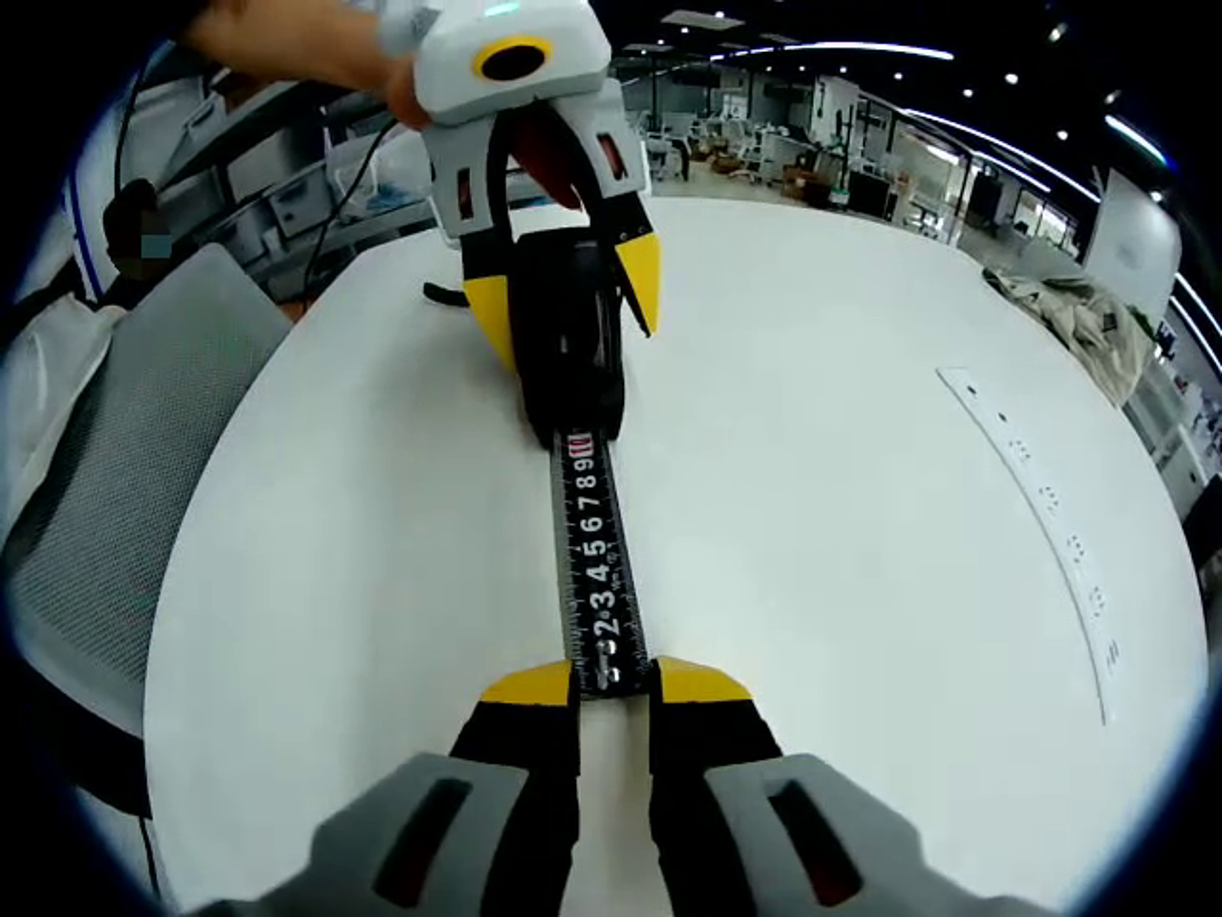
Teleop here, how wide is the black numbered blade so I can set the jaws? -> 23 mm
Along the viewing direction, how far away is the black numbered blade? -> 116 mm
